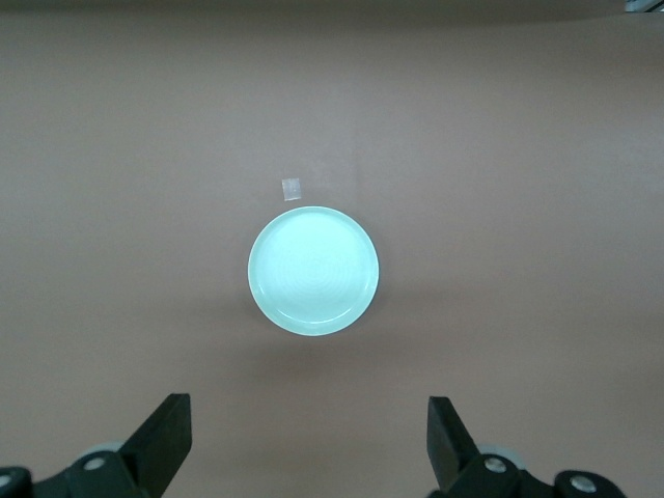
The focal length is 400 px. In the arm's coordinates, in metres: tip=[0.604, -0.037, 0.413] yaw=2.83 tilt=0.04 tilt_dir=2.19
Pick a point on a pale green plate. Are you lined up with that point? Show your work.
Pale green plate: pixel (313, 270)
Where the gripper would land: (318, 263)
Error right in the picture ≈ -0.008 m
Error up in the picture ≈ -0.009 m
Picture right, in the arm's axes = (cos(yaw), sin(yaw)) = (cos(2.83), sin(2.83)) = (-0.952, 0.307)
Picture up, in the arm's axes = (-sin(yaw), cos(yaw)) = (-0.307, -0.952)
Move = error right × picture right + error up × picture up = -0.008 × (-0.952, 0.307) + (-0.009) × (-0.307, -0.952) = (0.010, 0.006) m
New position = tip + move = (0.604, -0.037) + (0.010, 0.006) = (0.614, -0.031) m
Length of the move = √(0.010² + 0.006²) = 0.012 m
Lined up (within 0.02 m)? 0.012 < 0.02, so yes
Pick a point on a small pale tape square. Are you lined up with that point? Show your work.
Small pale tape square: pixel (293, 187)
Where the gripper would land: (318, 263)
Error right in the picture ≈ -0.033 m
Error up in the picture ≈ 0.110 m
Picture right, in the arm's axes = (cos(yaw), sin(yaw)) = (cos(2.83), sin(2.83)) = (-0.952, 0.307)
Picture up, in the arm's axes = (-sin(yaw), cos(yaw)) = (-0.307, -0.952)
Move = error right × picture right + error up × picture up = -0.033 × (-0.952, 0.307) + 0.110 × (-0.307, -0.952) = (-0.002, -0.115) m
New position = tip + move = (0.604, -0.037) + (-0.002, -0.115) = (0.602, -0.152) m
Length of the move = √((-0.002)² + (-0.115)²) = 0.115 m
Lined up (within 0.02 m)? 0.115 ≥ 0.02, so no
